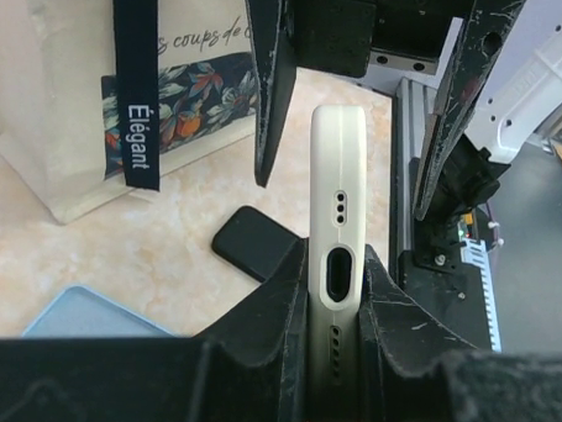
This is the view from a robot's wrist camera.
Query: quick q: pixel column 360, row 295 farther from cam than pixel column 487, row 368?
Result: Yes.
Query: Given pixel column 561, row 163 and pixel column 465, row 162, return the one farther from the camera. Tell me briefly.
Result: pixel column 561, row 163
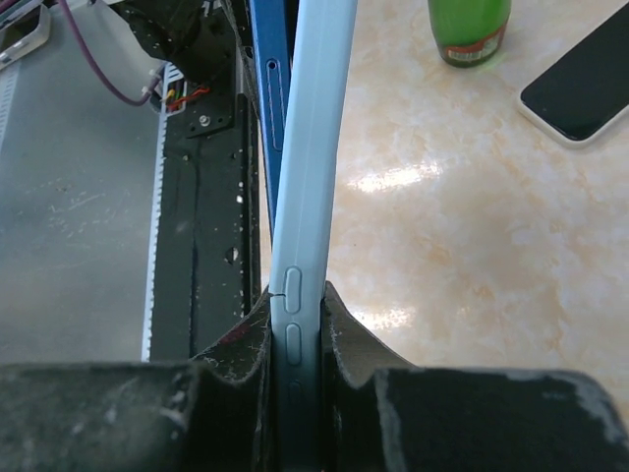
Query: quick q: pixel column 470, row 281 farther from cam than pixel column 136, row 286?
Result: No.
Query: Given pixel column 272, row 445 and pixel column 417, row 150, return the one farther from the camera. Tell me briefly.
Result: pixel column 417, row 150
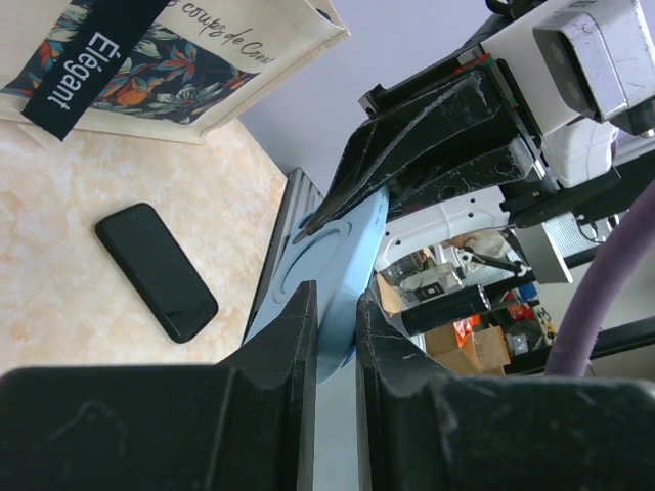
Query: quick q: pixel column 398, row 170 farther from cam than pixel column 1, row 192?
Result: No.
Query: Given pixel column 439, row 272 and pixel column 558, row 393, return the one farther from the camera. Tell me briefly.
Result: pixel column 439, row 272
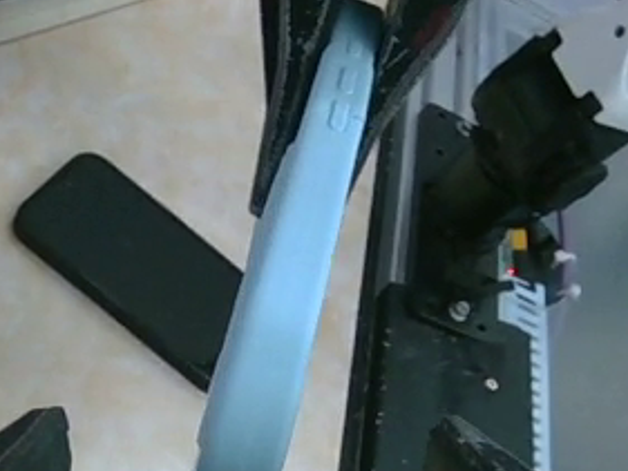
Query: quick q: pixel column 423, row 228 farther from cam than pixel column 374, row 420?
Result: Yes.
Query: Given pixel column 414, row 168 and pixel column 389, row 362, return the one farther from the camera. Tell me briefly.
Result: pixel column 414, row 168
